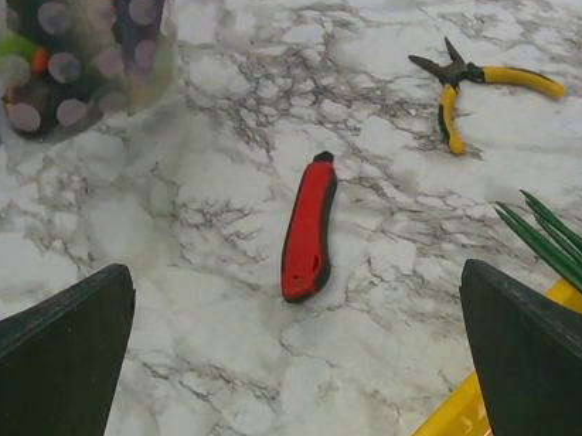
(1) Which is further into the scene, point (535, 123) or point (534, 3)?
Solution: point (534, 3)
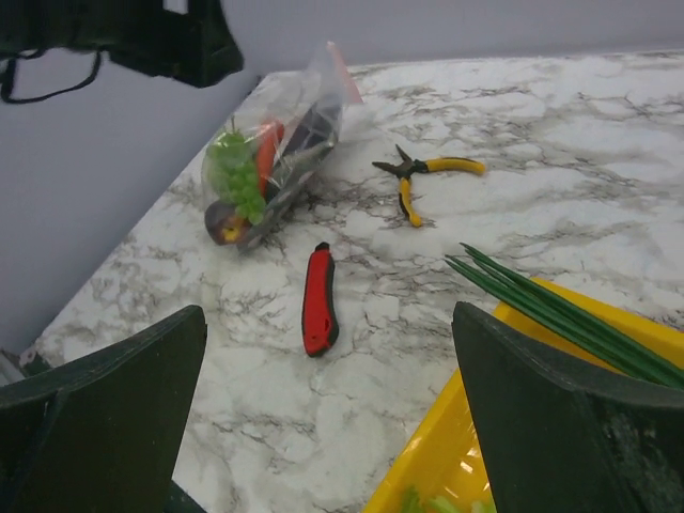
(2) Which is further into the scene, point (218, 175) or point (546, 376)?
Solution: point (218, 175)
